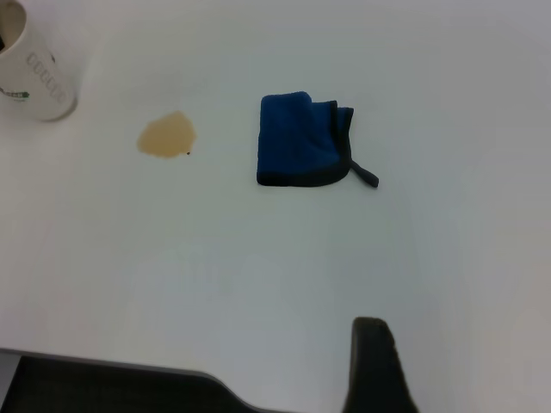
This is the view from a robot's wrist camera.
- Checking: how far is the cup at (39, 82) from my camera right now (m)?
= 0.575
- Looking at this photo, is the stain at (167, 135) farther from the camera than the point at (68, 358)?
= Yes
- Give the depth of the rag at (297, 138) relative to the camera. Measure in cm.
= 59.3
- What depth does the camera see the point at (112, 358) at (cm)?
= 47.5
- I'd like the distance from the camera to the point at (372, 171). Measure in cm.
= 57.9
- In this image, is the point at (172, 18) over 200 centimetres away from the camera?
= No
